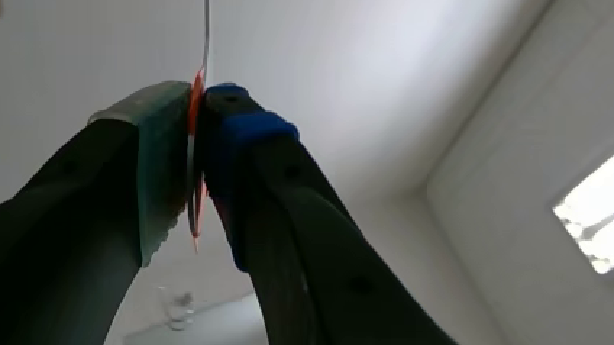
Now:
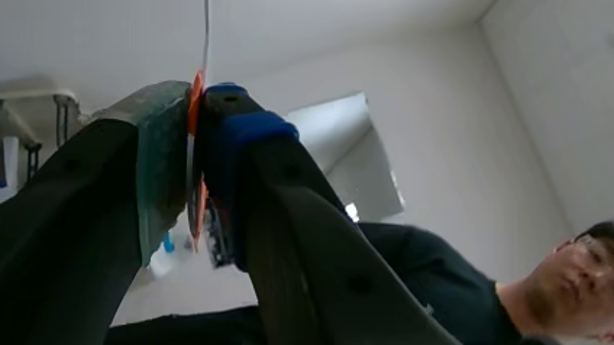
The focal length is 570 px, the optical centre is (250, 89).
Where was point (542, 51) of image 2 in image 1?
[485, 219]
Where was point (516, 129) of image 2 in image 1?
[472, 301]
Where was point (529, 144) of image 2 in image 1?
[488, 316]
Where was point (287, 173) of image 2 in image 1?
on the gripper
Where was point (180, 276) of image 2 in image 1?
out of view
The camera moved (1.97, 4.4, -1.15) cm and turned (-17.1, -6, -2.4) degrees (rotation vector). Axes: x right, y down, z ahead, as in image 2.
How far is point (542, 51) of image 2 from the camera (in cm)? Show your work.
Match in image 1: (485, 219)
Lens distortion: small
With the camera's turn undone = (485, 219) rotated by (17.1, 6, 2.4) degrees = (549, 60)
Disparity in y = 60 - 51 = 9 px, too small to triangulate
Estimated depth ≈ 220.9 cm
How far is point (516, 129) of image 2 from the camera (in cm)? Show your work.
Match in image 1: (472, 301)
Lens distortion: small
With the camera's turn undone = (472, 301) rotated by (17.1, 6, 2.4) degrees = (521, 137)
Disparity in y = 137 - 129 = 8 px, too small to triangulate
Estimated depth ≈ 247.2 cm
